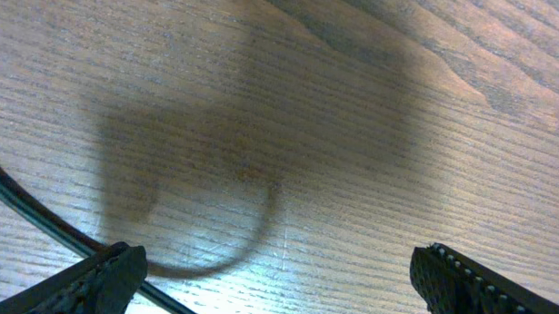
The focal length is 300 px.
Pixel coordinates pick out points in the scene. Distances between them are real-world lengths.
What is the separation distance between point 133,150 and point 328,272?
0.321 feet

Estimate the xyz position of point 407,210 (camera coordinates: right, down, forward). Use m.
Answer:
(0.060, 0.025, 0.138)

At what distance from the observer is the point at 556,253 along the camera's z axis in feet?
0.518

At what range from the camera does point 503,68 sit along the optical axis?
5.54 inches

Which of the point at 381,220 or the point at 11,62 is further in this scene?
the point at 381,220

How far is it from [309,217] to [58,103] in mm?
106

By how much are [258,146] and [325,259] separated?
0.059 metres

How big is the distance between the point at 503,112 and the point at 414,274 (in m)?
0.102

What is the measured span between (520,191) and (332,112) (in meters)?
0.111

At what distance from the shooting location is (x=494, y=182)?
146mm

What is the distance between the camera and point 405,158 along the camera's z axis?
135 mm

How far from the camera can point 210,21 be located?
114 mm

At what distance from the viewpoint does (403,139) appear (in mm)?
134

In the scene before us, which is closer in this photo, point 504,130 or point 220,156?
point 220,156

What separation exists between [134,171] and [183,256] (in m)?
0.039

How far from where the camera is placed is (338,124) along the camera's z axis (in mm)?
128

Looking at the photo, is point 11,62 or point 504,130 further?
point 504,130

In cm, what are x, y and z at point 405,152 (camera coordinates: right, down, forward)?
(5.8, -0.2, 13.5)

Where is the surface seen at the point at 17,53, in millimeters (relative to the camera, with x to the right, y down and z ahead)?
(-91, -36, 102)

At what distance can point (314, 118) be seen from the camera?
0.125m

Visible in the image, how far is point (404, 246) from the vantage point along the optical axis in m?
0.140
